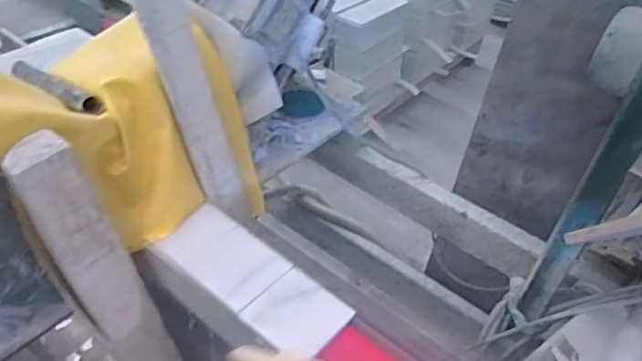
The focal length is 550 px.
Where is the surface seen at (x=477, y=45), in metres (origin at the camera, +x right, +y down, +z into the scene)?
(0.763, -0.661, 2.703)

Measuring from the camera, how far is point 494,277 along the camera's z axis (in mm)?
1556

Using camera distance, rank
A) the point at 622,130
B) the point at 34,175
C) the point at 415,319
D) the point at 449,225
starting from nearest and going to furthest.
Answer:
the point at 34,175 → the point at 622,130 → the point at 449,225 → the point at 415,319

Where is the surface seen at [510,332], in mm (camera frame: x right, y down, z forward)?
(381, 306, 1115)

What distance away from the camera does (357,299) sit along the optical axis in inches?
67.61

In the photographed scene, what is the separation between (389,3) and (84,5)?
1.062 meters

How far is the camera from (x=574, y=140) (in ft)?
4.453

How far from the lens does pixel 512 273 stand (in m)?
1.240

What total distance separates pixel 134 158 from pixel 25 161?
15.6 cm

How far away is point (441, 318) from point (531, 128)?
0.567 meters

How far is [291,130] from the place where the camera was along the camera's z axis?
99.5 cm

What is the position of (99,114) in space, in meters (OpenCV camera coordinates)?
(-0.269, -0.080, 0.674)

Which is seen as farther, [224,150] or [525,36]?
[525,36]

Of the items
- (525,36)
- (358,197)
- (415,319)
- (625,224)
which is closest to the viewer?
(625,224)

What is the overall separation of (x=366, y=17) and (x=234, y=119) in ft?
3.822

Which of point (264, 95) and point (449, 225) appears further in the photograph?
point (449, 225)

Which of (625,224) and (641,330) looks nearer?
(625,224)

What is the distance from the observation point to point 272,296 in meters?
0.684

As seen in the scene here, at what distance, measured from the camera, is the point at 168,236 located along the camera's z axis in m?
0.747

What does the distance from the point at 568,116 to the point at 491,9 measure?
1443 mm

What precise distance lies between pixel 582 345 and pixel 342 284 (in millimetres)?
886

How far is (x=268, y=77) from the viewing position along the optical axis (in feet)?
2.698

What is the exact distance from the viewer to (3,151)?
0.591 meters
